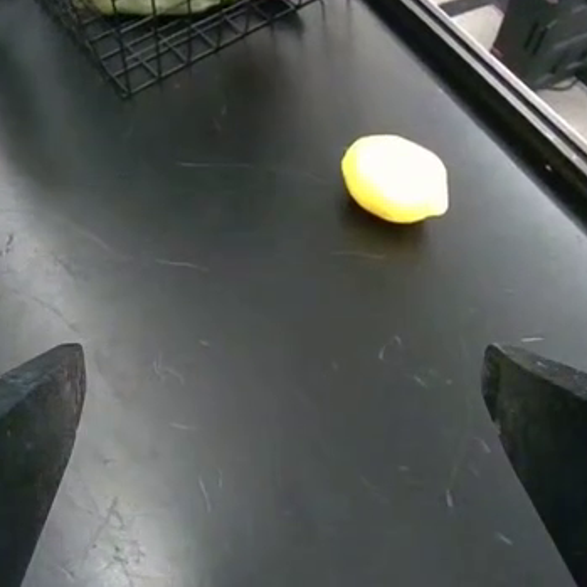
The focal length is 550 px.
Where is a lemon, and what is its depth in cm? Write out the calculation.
Location: (392, 172)
Opposite edges: (345, 179), (446, 179)
Size in pixels = 446 - 345 = 101 px
True size ≈ 6.1 cm
Depth = focal length × true size / size in pixels = 550 × 6.1 / 101 = 33.2 cm
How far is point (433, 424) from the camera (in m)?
0.299
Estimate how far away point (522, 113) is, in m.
0.387
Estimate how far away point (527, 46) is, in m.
1.392
